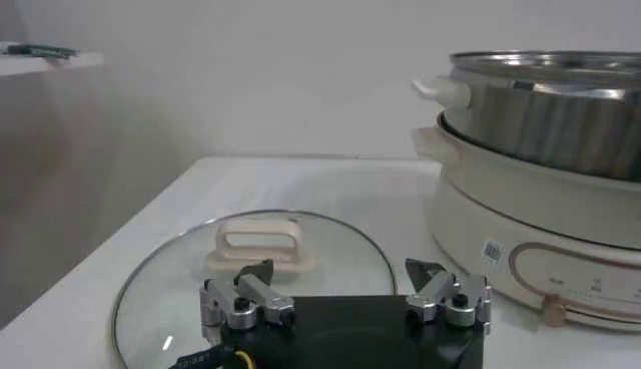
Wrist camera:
> nearer the camera? point (244, 113) or point (545, 347)
Tell me briefly.
point (545, 347)
> nearer the camera? the cream bar handle at (258, 246) or point (125, 54)
Tell me briefly.
the cream bar handle at (258, 246)
> nearer the camera? point (177, 103) or point (509, 228)
Tell me briefly.
point (509, 228)
> nearer the camera? point (192, 158) or point (436, 21)
Tell me briefly.
point (436, 21)
> How far is it from the cream bar handle at (258, 246) over to point (125, 54)? Tell me briefly.
Best guess: 53.2 cm.
> How far is point (244, 113) to point (177, 103)? Tell me briefly.
Around 13.9 cm.
